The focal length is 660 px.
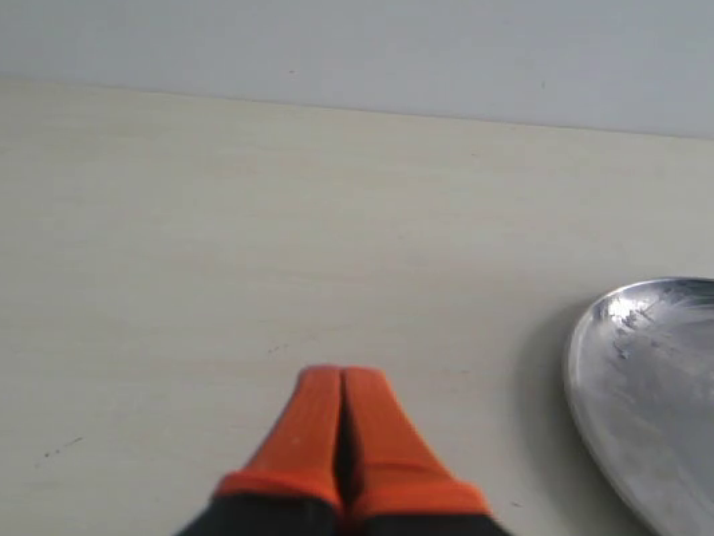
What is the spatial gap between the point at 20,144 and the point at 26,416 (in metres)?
0.294

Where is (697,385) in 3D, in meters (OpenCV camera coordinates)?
(0.193, 0.066, 0.387)

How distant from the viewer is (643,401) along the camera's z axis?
0.371m

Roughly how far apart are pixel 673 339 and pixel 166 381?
0.994 feet

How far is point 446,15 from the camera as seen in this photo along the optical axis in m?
0.608

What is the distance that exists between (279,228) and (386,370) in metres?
0.152

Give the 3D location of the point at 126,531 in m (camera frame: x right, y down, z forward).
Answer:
(-0.097, 0.111, 0.283)

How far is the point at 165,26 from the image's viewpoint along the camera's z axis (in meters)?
0.602

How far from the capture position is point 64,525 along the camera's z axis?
0.281 metres

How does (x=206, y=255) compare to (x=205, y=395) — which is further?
(x=206, y=255)

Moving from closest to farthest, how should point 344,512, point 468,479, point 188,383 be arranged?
point 344,512 < point 468,479 < point 188,383

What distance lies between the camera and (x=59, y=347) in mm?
360

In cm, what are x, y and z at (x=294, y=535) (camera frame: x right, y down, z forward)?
(-0.6, 2.7, 6.9)

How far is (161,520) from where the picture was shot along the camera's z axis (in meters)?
0.288

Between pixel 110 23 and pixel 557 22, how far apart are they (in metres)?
0.414

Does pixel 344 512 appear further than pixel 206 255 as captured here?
No

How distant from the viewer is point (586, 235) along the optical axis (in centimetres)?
51.8

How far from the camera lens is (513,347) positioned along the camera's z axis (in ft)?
1.320

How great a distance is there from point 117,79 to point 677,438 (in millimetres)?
556

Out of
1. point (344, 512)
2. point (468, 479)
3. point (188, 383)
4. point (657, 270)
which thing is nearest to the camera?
point (344, 512)

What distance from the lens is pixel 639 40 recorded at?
630 mm

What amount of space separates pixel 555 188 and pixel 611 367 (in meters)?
0.230

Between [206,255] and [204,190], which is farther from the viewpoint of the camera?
[204,190]
